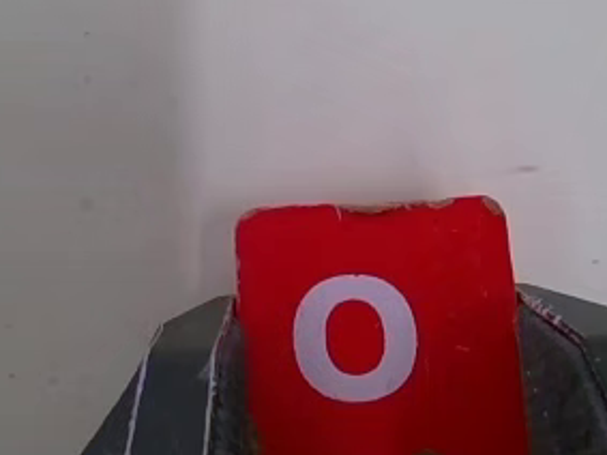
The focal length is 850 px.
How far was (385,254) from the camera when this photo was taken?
0.102 m

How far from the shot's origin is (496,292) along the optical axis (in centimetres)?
10.0

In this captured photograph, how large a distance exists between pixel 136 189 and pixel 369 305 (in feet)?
0.103

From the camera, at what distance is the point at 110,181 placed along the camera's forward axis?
0.338ft

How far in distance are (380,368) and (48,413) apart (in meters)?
0.039

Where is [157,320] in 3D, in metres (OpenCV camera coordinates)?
(-0.017, 0.011, 0.098)

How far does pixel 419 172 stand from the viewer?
4.10 inches

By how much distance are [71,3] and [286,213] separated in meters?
0.039

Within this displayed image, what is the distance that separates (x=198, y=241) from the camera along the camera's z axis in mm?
101

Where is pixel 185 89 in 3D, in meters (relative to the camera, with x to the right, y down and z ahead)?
(-0.015, -0.017, 0.107)

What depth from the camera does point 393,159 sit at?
104 millimetres

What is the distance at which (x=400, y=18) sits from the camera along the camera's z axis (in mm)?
111

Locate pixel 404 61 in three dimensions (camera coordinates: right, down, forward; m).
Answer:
(0.013, -0.021, 0.109)

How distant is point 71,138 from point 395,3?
4.5 centimetres

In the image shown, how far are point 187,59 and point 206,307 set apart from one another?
0.032 metres

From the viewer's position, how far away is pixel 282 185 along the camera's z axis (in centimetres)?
10.3

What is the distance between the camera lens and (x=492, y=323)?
9.9 centimetres
